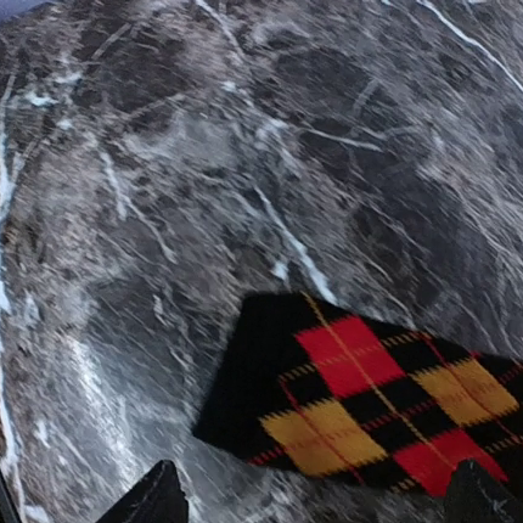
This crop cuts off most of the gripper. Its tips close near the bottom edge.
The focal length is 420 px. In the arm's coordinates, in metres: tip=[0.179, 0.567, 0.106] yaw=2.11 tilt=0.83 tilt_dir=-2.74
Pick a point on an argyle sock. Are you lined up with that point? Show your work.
Argyle sock: pixel (446, 403)
Where the gripper would land if it went straight down: (286, 478)
Offset right in the picture: about 0.076 m
Offset up in the picture: about 0.033 m
Picture right, in the arm's axes = (cos(yaw), sin(yaw)) = (cos(2.11), sin(2.11)) = (-0.513, 0.858)
Picture up, in the arm's axes = (-sin(yaw), cos(yaw)) = (-0.858, -0.513)
Move = offset right * picture right + offset up * picture up = 0.076 * (-0.513, 0.858) + 0.033 * (-0.858, -0.513) = (-0.067, 0.048) m
Goal = tip + move = (0.179, 0.567) + (-0.067, 0.048) = (0.112, 0.615) m
Length of the move = sqrt((-0.067)^2 + 0.048^2) = 0.082 m
Lined up (within 0.02 m)? 0.082 >= 0.02, so no
